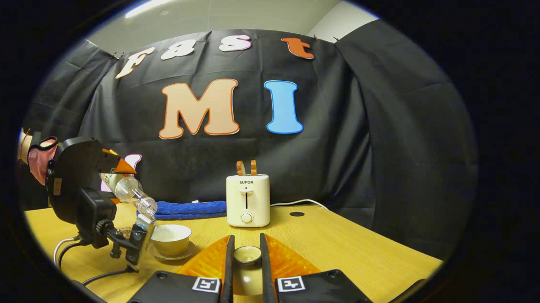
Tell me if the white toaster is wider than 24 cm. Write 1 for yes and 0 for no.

0

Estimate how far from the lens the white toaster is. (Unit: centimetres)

42.0 cm

